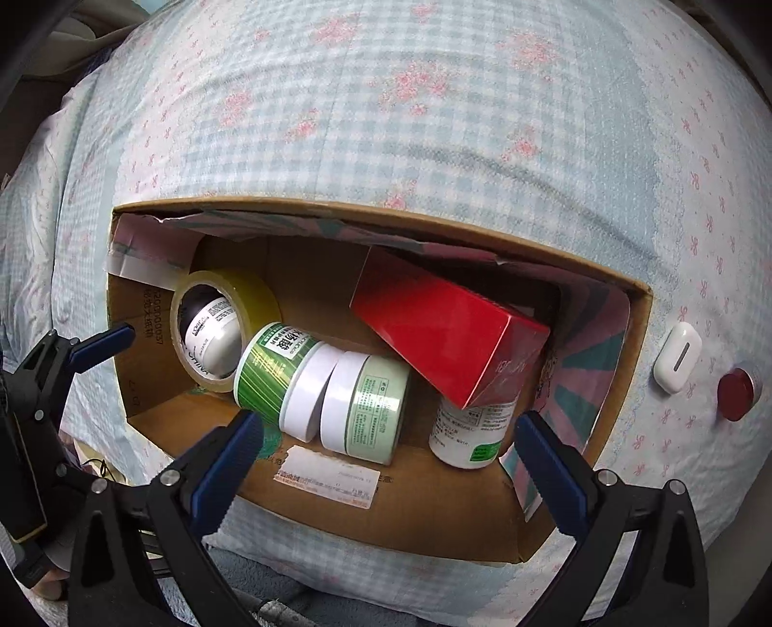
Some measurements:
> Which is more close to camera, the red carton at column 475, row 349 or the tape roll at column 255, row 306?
The red carton
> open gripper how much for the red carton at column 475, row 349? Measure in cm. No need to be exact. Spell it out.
Four centimetres
